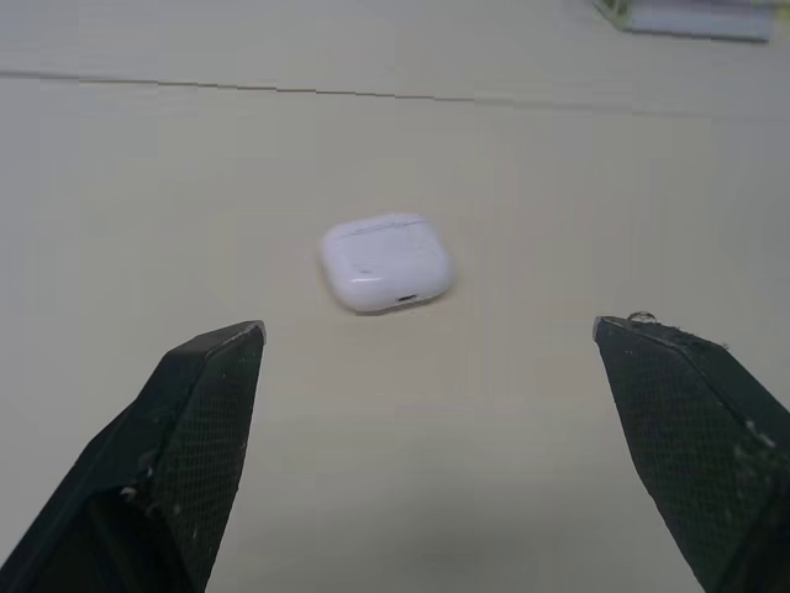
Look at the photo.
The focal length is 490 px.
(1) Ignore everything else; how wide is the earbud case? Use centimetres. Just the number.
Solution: 5.3
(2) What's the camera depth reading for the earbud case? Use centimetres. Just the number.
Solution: 20.8
